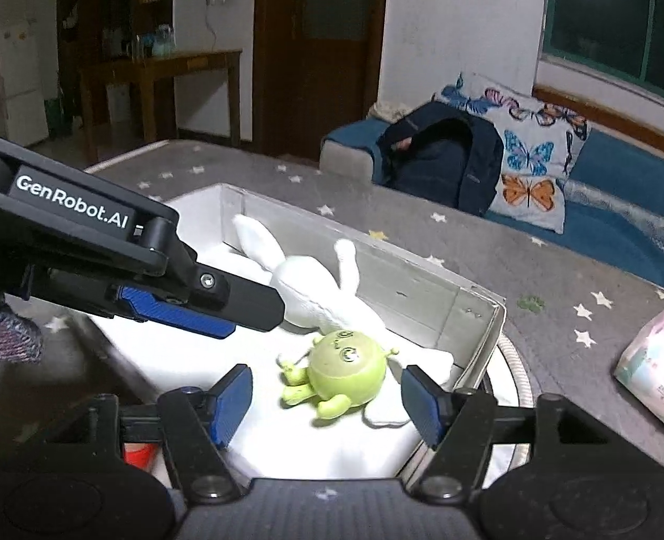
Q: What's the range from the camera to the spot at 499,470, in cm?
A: about 21.0 centimetres
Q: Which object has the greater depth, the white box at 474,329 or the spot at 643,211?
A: the spot at 643,211
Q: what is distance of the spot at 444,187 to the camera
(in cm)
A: about 120.3 centimetres
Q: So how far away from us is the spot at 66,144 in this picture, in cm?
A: about 312.6 centimetres
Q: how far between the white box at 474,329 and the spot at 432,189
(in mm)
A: about 1022 millimetres
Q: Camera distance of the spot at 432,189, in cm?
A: about 121.7 centimetres
